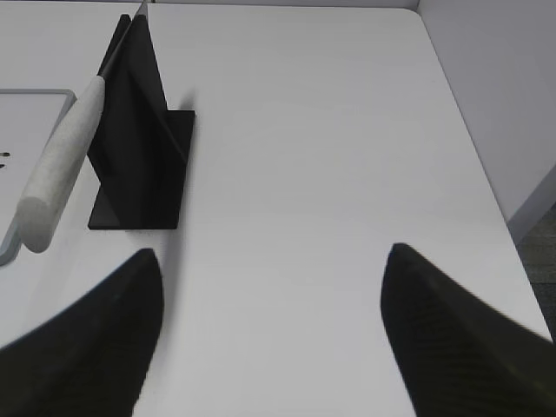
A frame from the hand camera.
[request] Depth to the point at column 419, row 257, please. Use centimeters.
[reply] 11 centimeters
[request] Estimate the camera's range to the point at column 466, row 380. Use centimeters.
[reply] 8 centimeters
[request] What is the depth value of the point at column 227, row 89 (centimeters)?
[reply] 50 centimeters
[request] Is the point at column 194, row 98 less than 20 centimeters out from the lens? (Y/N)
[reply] N
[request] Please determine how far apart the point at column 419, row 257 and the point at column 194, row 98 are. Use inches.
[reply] 17 inches
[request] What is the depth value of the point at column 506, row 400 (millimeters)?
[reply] 63 millimeters
